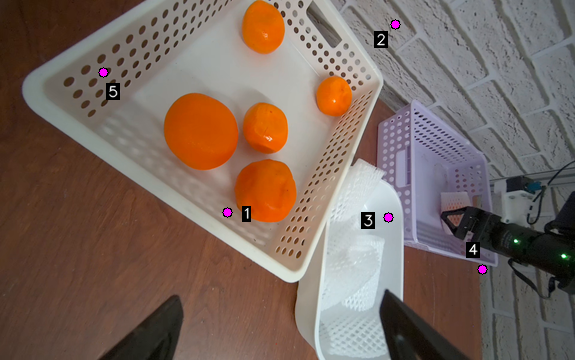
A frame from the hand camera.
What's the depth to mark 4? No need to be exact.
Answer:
625 millimetres.
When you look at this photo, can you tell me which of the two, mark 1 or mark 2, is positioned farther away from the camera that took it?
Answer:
Mark 2 is the more distant one.
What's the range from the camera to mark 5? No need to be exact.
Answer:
Roughly 173 millimetres from the viewpoint.
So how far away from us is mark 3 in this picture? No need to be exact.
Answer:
345 millimetres from the camera.
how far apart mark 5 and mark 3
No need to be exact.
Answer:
It comes to 403 millimetres.
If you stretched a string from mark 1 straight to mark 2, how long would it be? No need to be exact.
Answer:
Best guess: 419 millimetres.
